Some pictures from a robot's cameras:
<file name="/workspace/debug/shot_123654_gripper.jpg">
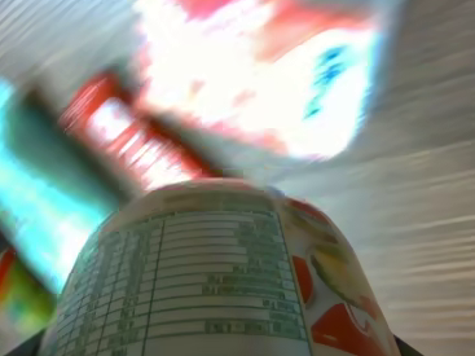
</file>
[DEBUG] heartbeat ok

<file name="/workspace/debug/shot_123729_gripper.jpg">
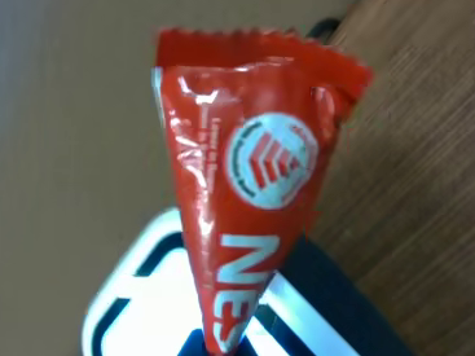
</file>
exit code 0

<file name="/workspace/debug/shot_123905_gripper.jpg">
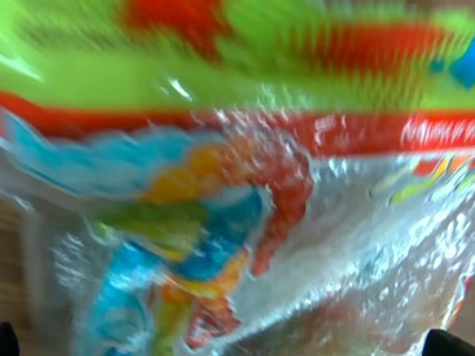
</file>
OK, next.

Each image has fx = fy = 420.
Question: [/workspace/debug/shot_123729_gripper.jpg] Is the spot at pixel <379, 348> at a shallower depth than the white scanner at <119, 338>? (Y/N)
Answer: Y

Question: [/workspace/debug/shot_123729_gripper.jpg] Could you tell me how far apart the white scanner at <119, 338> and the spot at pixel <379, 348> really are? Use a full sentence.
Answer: A straight line from the white scanner at <119, 338> to the spot at pixel <379, 348> would be 9.7cm long.

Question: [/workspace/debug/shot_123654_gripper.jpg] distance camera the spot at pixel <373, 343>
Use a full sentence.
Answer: Judging by eye, the spot at pixel <373, 343> is 6.6cm from the camera.

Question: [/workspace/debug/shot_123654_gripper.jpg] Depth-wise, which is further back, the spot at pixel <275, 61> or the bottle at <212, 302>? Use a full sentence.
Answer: Out of the spot at pixel <275, 61> and the bottle at <212, 302>, the one further from the camera is the spot at pixel <275, 61>.

